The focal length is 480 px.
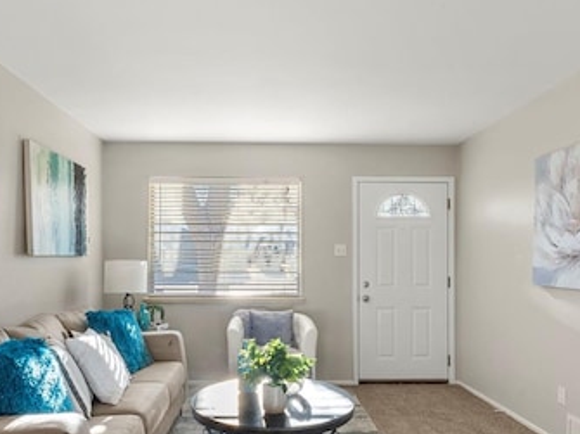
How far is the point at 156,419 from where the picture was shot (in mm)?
2557

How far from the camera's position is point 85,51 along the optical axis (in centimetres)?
274

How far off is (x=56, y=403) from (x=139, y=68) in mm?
1957

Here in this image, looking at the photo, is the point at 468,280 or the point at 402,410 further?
the point at 468,280

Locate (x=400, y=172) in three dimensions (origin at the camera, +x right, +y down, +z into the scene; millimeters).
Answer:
(1088, -420, 4858)

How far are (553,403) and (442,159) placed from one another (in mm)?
2525

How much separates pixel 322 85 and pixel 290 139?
4.65 ft

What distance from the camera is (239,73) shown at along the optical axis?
3.04 m

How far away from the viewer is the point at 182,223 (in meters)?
4.71

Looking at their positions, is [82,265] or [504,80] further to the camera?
[82,265]

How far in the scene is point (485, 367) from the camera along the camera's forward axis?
416cm

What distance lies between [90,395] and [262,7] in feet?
6.90

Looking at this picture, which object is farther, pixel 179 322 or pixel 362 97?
pixel 179 322

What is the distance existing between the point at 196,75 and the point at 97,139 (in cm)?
196

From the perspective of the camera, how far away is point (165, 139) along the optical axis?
182 inches

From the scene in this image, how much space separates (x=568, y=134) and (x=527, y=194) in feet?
1.89

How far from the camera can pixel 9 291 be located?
2.86 metres

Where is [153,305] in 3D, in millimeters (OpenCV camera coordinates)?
(-1317, 861, 4532)

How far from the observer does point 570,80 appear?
322 cm

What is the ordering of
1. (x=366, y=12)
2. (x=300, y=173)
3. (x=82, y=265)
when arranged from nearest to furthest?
(x=366, y=12)
(x=82, y=265)
(x=300, y=173)

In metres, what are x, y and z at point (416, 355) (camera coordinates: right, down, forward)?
(1.25, 1.39, 4.69)

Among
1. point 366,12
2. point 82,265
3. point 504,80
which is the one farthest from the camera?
point 82,265

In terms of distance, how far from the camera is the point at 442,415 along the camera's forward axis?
3.65 meters
